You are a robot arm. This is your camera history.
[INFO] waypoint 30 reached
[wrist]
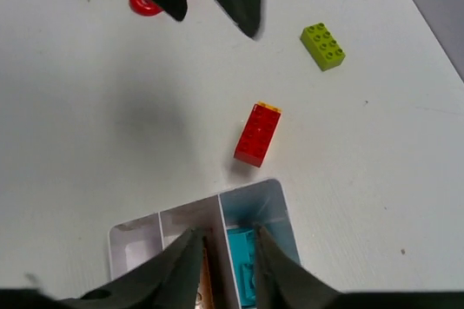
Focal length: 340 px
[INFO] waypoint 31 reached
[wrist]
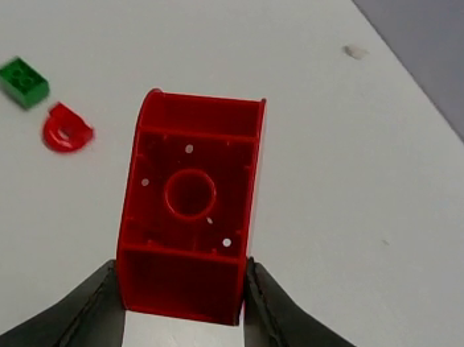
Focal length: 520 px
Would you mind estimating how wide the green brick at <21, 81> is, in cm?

about 3.8cm

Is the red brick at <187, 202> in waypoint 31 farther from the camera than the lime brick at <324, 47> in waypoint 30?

nope

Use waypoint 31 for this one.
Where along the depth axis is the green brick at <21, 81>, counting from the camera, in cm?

about 52.8cm

